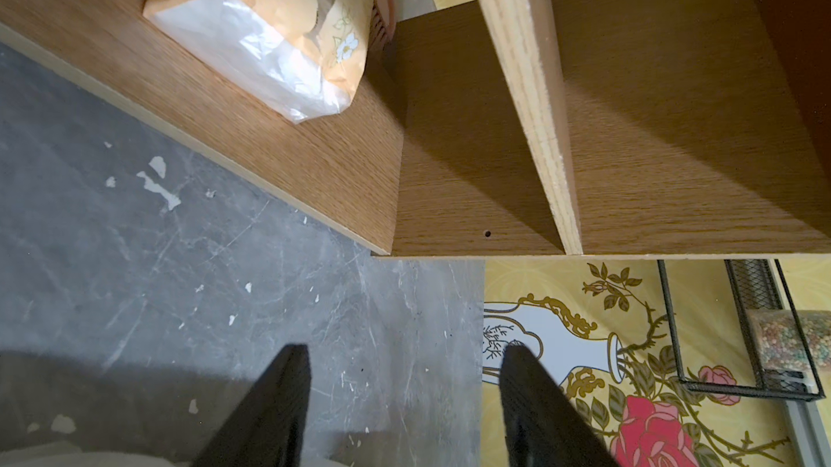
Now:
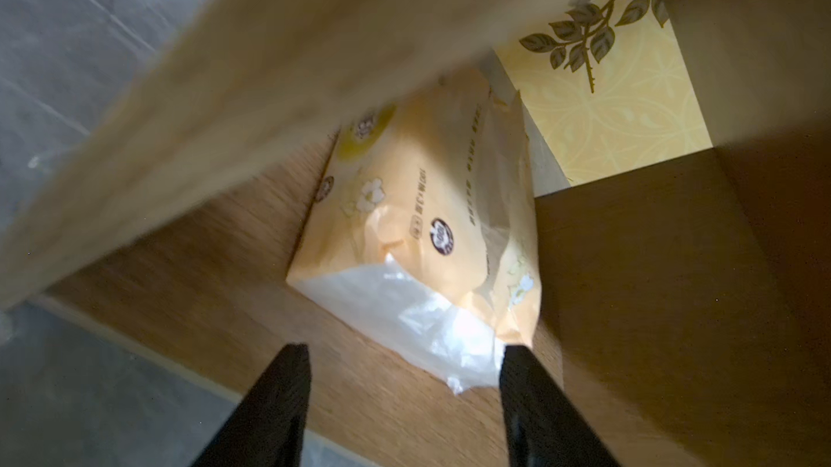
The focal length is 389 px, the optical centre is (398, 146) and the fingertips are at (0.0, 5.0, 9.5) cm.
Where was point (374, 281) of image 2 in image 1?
[216, 8]
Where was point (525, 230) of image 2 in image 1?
[355, 2]
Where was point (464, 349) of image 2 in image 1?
[298, 80]
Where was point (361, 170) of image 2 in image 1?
out of view
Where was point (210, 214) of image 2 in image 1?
out of view
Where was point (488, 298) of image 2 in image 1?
[315, 41]
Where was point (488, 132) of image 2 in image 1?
out of view
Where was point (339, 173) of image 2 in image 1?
out of view
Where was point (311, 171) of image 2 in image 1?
out of view
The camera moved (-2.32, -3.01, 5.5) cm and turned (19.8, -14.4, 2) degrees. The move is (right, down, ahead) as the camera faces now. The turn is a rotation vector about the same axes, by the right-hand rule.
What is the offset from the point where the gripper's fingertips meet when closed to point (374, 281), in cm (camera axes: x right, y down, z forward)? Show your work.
Same point in image 1: (216, 8)
Lens distortion: small, but non-square pixels can throw off triangulation
Estimated depth ≈ 11.9 cm
Right of the camera ≈ -0.7 cm
Down from the camera ≈ 3.9 cm
From the fingertips = (right, down, depth) − fingertips = (-0.7, 3.9, 11.9) − (0.0, 5.0, 9.5) = (-0.7, -1.1, 2.4) cm
Between the fingers? no
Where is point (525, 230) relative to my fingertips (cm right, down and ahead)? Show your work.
Same point in image 1: (355, 2)
Lens distortion: small, but non-square pixels can throw off triangulation
Estimated depth ≈ 16.5 cm
Right of the camera ≈ 5.3 cm
Down from the camera ≈ 3.3 cm
From the fingertips = (right, down, depth) − fingertips = (5.3, 3.3, 16.5) − (0.0, 5.0, 9.5) = (5.3, -1.7, 7.0) cm
Between the fingers? no
